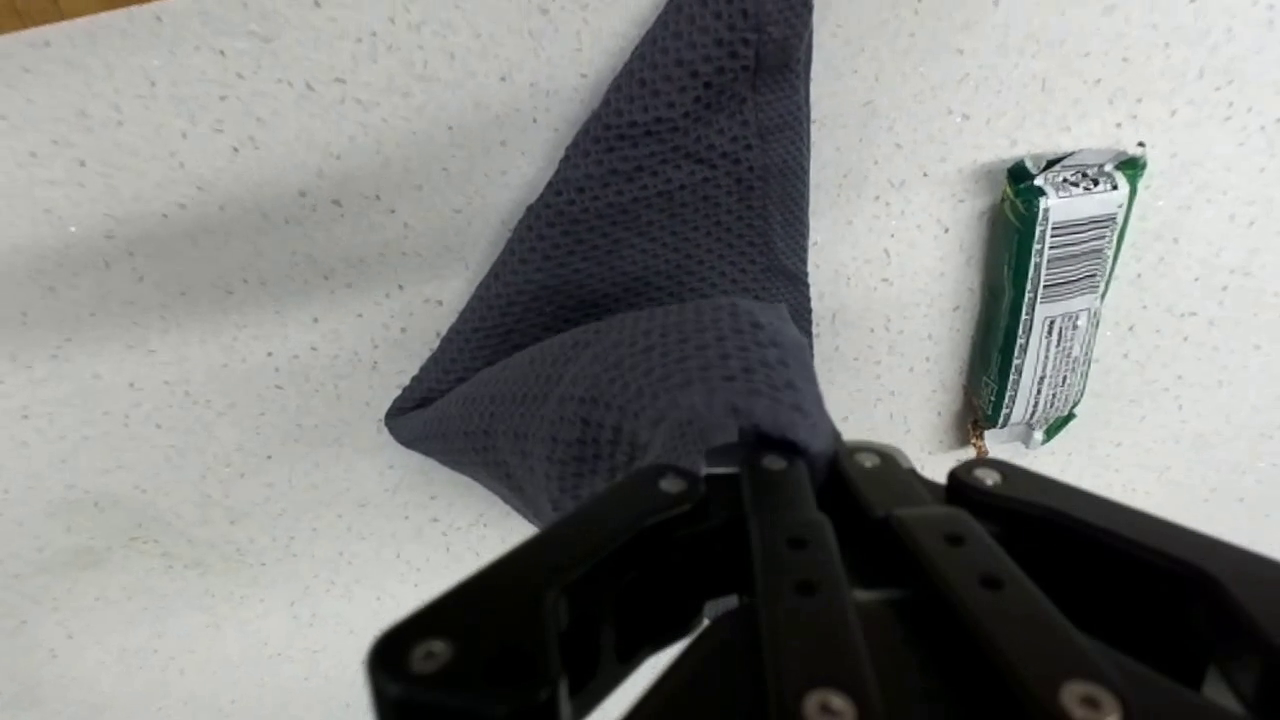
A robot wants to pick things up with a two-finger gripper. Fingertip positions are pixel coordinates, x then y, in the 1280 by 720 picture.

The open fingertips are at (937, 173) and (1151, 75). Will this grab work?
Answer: No

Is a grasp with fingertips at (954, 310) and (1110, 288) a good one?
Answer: Yes

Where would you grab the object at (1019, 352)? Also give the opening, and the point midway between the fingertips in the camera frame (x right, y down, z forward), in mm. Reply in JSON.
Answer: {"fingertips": [[927, 310], [1139, 282]], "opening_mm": 83, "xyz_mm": [153, -22, 290]}

